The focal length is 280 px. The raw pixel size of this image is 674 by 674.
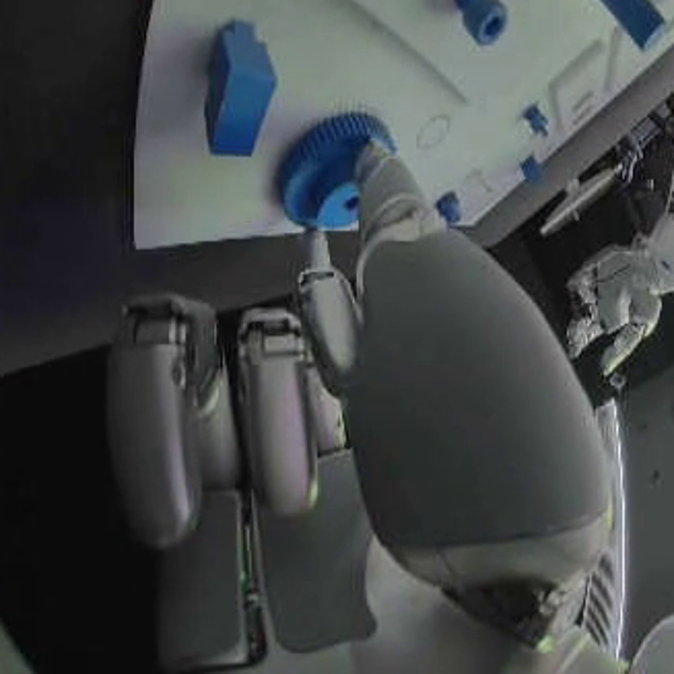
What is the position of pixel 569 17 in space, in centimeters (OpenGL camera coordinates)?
(11.1, 12.6, -6.4)

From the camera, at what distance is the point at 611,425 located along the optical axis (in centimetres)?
145.8

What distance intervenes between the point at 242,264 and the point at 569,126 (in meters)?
0.323

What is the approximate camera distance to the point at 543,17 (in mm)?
63

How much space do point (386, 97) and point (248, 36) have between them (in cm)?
6.9

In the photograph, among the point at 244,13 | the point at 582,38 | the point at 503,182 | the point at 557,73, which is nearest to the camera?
the point at 244,13

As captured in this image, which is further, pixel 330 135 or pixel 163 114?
pixel 330 135

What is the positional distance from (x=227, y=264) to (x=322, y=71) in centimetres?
12.3

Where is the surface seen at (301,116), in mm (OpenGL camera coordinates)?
(-16, 68, -95)

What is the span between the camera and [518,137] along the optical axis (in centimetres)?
17.9

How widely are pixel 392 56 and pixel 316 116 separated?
36 millimetres

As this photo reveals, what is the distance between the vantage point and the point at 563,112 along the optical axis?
5.86 inches

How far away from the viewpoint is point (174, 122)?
7.4 centimetres

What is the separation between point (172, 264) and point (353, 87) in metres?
0.123

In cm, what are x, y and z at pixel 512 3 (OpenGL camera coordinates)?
(6.0, 9.8, -5.6)

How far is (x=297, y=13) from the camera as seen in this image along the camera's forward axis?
0.059 m

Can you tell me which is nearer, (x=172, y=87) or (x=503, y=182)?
(x=172, y=87)

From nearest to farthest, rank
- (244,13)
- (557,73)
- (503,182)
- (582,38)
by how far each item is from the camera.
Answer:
(244,13) < (582,38) < (557,73) < (503,182)

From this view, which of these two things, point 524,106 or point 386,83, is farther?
point 524,106

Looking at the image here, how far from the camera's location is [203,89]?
0.069m

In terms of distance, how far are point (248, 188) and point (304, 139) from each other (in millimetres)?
33

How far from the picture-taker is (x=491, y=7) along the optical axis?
0.047m

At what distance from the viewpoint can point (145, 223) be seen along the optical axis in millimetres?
106
